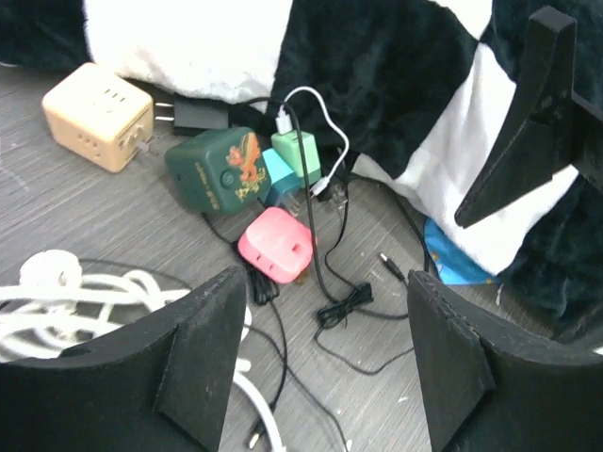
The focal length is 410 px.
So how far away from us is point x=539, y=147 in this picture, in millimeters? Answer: ~216 mm
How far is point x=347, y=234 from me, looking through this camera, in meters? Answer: ~0.404 m
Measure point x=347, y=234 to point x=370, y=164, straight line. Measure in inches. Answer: ~2.9 in
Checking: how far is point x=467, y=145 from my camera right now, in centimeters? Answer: ~33.3 cm
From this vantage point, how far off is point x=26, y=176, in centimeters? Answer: ~33.9 cm
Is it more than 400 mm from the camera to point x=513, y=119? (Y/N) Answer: N
